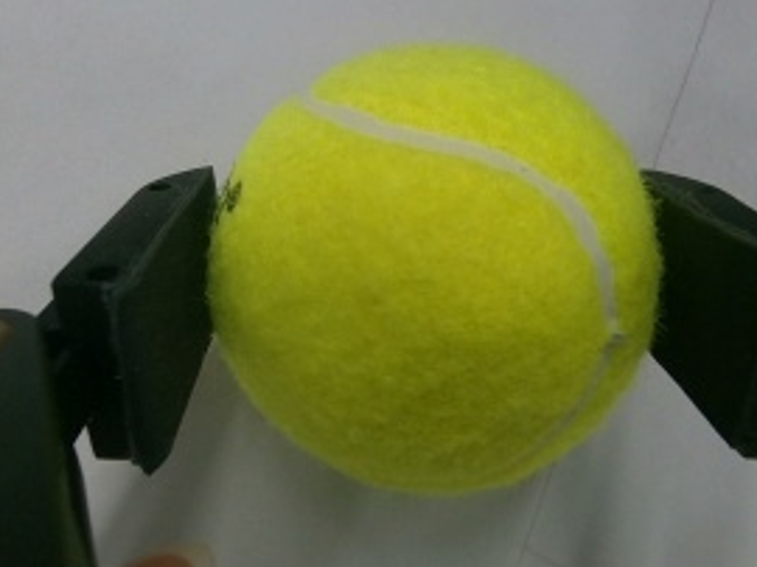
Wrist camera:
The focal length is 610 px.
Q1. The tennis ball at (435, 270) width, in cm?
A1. 5.4

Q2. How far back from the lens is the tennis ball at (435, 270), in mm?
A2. 61

